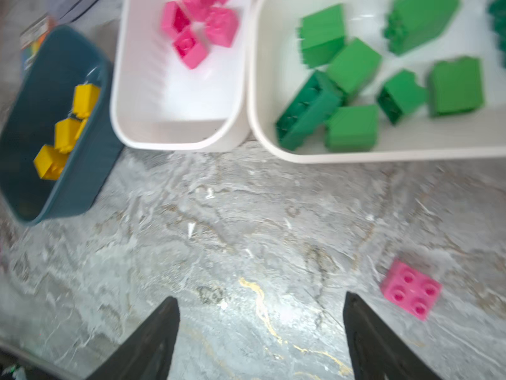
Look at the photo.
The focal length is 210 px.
Prompt: Should the hand be moved left or right to match up with the green lego at <418, 19>?
Response: right

Prompt: Forward gap along the gripper's pointing direction between gripper tips and the green lego at <418, 19> (cm)?
Response: 14.9

Prompt: How far should I advance the hand so its fingertips are level with the pink brick at <410, 289> (cm)?
Response: 5.5

Prompt: What's the left-right, up-down, front-back correction to get the jaws on the green brick at <319, 98> (cm)?
Response: 5.3 to the right, then 7.0 up, then 12.3 forward

Prompt: in gripper frame, up/down to the green lego at <418, 19> (cm)?
Response: 12.4 up

Prompt: Left or right: where is the pink brick at <410, 289> relative to the jaws?
Response: right

